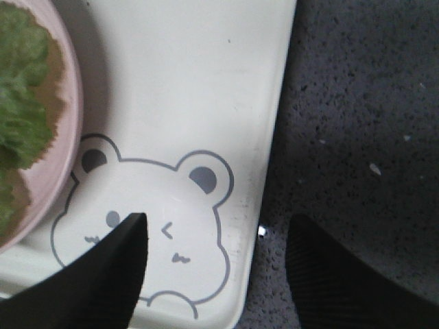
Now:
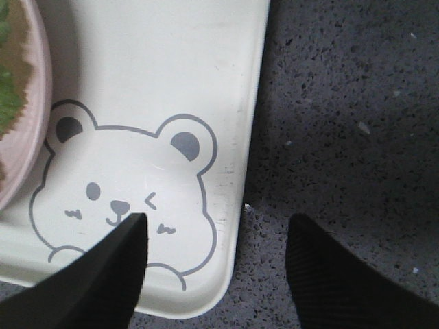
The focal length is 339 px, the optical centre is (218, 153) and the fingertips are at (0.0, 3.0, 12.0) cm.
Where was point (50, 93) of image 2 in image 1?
[80, 127]
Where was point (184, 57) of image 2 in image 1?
[205, 99]
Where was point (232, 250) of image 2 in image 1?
[244, 281]
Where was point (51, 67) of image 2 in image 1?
[82, 102]
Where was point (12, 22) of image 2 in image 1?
[49, 64]
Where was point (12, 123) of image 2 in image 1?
[42, 153]
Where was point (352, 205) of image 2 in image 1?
[363, 242]
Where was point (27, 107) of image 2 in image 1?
[57, 139]
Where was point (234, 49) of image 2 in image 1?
[253, 93]
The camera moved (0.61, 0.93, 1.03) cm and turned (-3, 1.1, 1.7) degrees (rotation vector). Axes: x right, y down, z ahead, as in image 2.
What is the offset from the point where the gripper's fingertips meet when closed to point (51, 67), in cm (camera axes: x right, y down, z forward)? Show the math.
Match in image 1: (82, 102)
Lens distortion: small
With the camera's turn undone = (82, 102) rotated by (3, -1.1, -1.7) degrees = (71, 87)
Disparity in x = 71 - 51 = 20 px
Pixels from centre = 71 - 218 = -147 px
Depth = (focal length × move right - pixels from centre × move ahead) / disparity = (339 × 0.61 - (-147) × 1.03) / 20 = (206.79 - (-151.41)) / 20 = 358.2 / 20 = 17.9 cm
Right of the camera = (x - centre x) × depth / focal length = (51 - 218) × 17.9 / 339 = -8.8 cm
Down from the camera = (y - centre y) × depth / focal length = (67 - 153) × 17.9 / 339 = -4.5 cm
Offset = (right, down, depth) - fingertips = (-8.8, -4.5, 17.9) - (0.0, 3.0, 12.0) = (-8.8, -7.5, 5.9) cm
If I closed now, would that point be between the fingertips? no
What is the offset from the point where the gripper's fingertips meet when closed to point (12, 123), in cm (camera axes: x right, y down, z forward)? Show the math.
Match in image 1: (42, 153)
Lens distortion: small
With the camera's turn undone = (42, 153) rotated by (3, -1.1, -1.7) degrees = (33, 141)
Disparity in x = 33 - 12 = 21 px
Pixels from centre = 33 - 218 = -185 px
Depth = (focal length × move right - pixels from centre × move ahead) / disparity = (339 × 0.61 - (-185) × 1.03) / 21 = (206.79 - (-190.55)) / 21 = 397.34 / 21 = 18.9 cm
Right of the camera = (x - centre x) × depth / focal length = (12 - 218) × 18.9 / 339 = -11.5 cm
Down from the camera = (y - centre y) × depth / focal length = (123 - 153) × 18.9 / 339 = -1.7 cm
Offset = (right, down, depth) - fingertips = (-11.5, -1.7, 18.9) - (0.0, 3.0, 12.0) = (-11.5, -4.7, 6.9) cm
If I closed now, would that point be between the fingertips? no
